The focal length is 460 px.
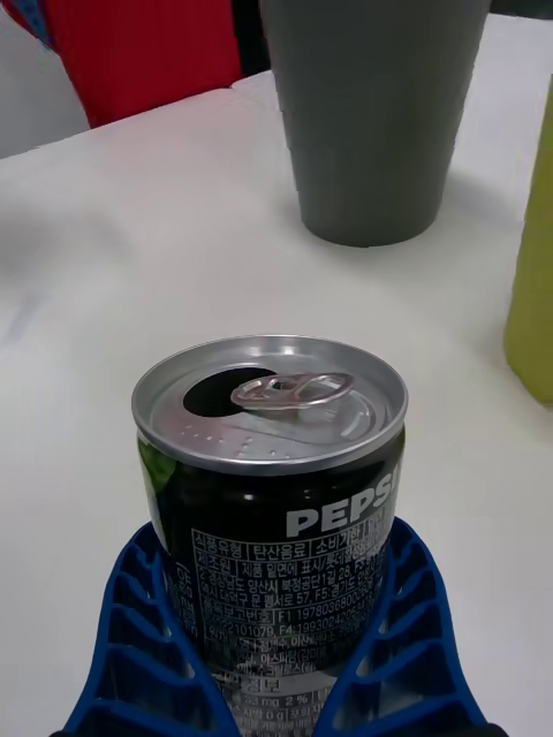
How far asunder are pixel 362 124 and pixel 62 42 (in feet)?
2.465

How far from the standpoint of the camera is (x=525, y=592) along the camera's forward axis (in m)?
0.241

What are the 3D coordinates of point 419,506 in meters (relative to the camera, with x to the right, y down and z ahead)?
(0.092, 0.084, 0.281)

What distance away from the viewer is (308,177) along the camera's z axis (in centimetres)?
45.4

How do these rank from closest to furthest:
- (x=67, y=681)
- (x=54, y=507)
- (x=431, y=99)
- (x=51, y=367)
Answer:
(x=67, y=681), (x=54, y=507), (x=431, y=99), (x=51, y=367)

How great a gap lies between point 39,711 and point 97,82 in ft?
3.223

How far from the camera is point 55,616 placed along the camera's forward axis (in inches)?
10.26

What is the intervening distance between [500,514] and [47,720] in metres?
0.271

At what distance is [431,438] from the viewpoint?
312mm

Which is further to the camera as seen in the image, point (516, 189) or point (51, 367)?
point (516, 189)

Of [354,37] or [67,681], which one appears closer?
[67,681]

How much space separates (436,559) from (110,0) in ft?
3.241

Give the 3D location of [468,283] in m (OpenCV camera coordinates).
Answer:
(0.181, -0.081, 0.414)

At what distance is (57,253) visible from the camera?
550 mm

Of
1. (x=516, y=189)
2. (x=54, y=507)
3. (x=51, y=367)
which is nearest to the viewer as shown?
(x=54, y=507)

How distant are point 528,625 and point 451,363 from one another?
0.609 ft

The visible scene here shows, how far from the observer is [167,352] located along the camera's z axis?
406mm

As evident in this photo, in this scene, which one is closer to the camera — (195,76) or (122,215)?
(122,215)

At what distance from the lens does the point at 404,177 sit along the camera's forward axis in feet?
1.371

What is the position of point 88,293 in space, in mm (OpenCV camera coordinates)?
(-197, -85, 484)

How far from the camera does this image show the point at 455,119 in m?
0.400

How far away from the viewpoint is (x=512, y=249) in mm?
441

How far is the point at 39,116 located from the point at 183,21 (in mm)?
822
